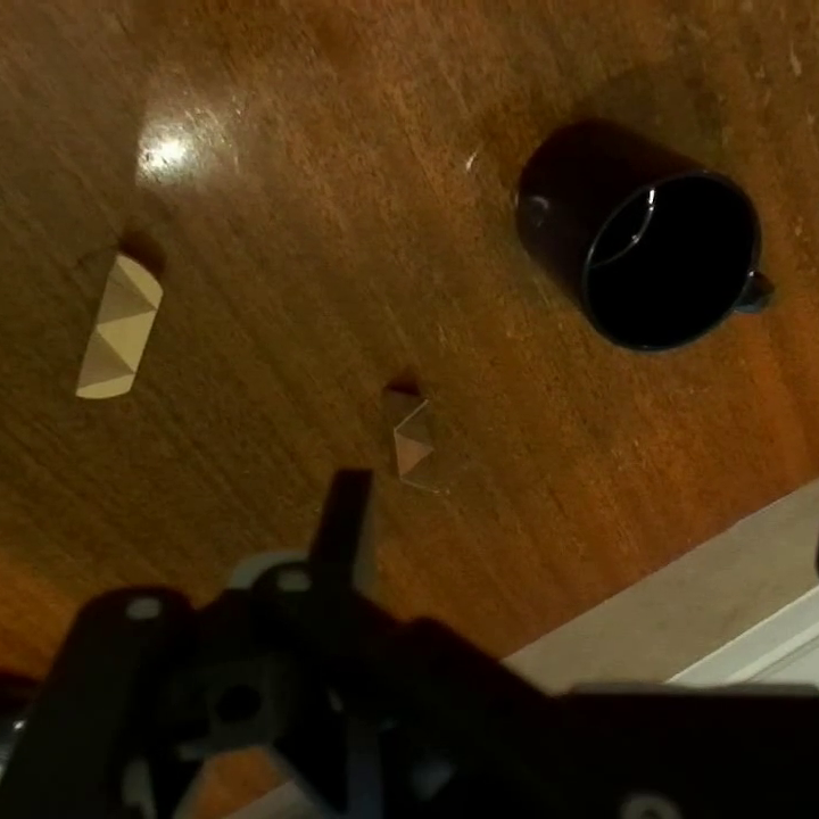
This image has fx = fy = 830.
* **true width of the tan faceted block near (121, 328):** 2.3 centimetres
